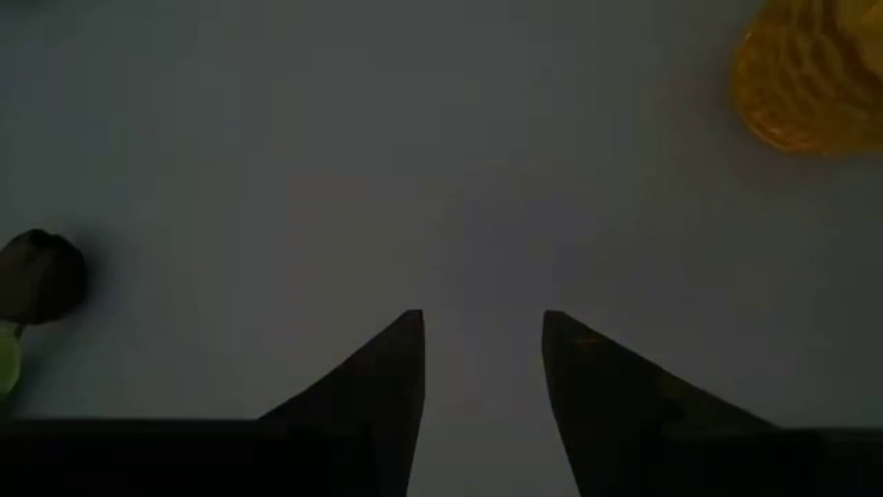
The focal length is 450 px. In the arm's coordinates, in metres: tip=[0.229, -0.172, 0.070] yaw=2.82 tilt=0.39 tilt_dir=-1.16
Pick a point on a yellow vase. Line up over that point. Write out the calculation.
Yellow vase: pixel (814, 76)
Going straight down, the gripper lands at: (521, 284)
Offset right in the image ≈ 0.082 m
Offset up in the image ≈ 0.065 m
Image right, in the arm's axes = (cos(yaw), sin(yaw)) = (cos(2.82), sin(2.82)) = (-0.949, 0.316)
Image up, in the arm's axes = (-sin(yaw), cos(yaw)) = (-0.316, -0.949)
Move = offset right × image right + offset up × image up = 0.082 × (-0.949, 0.316) + 0.065 × (-0.316, -0.949) = (-0.098, -0.036) m
Target = tip + move = (0.229, -0.172) + (-0.098, -0.036) = (0.131, -0.208) m
Length of the move = √((-0.098)² + (-0.036)²) = 0.104 m
Lined up before the move (within 0.02 m)? 0.104 ≥ 0.02, so no
